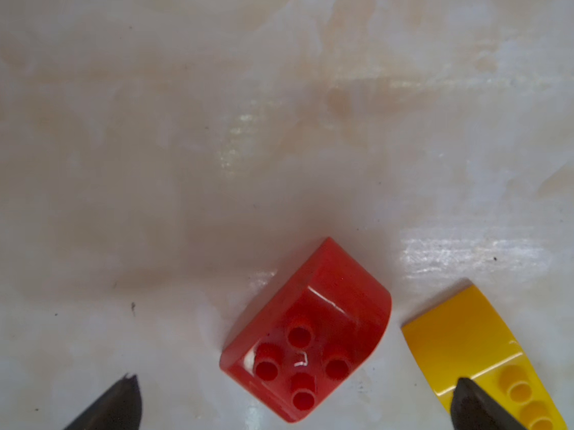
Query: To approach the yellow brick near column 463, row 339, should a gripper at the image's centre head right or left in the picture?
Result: Right
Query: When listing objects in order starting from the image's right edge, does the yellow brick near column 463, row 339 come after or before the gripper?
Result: Before
